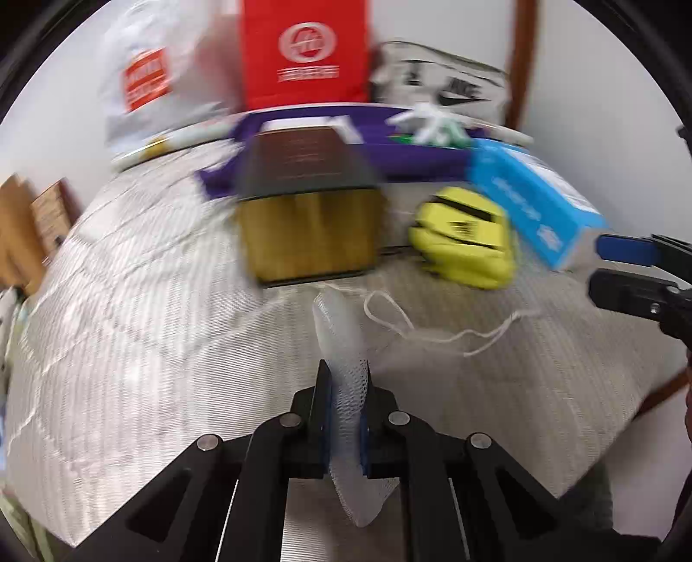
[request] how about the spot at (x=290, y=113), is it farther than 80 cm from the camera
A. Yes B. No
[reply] B
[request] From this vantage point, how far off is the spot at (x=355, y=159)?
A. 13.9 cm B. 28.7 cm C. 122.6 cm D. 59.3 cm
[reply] A
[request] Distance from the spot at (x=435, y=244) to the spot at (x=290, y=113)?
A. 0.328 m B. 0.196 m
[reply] A
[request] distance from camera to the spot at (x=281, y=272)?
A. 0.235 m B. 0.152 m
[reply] B
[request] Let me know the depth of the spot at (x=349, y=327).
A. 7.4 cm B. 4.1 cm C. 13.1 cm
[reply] C
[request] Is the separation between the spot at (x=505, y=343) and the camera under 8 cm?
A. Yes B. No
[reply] B
